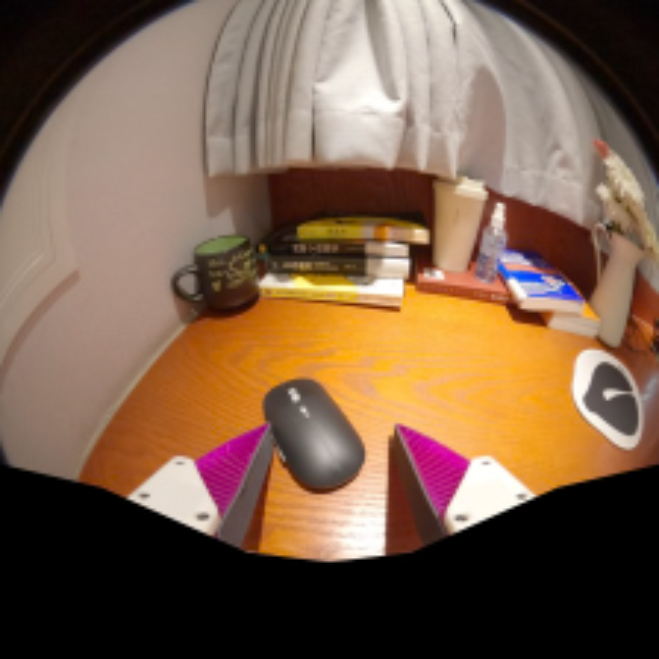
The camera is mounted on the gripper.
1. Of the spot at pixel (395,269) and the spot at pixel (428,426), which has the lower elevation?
spot at pixel (428,426)
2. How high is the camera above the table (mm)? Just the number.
195
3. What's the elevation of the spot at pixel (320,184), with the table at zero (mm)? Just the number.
150
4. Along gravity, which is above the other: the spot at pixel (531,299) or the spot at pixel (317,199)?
spot at pixel (317,199)
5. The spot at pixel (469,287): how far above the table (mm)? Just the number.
22
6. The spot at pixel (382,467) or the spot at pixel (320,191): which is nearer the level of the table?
spot at pixel (382,467)
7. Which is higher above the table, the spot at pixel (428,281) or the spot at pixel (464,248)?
spot at pixel (464,248)
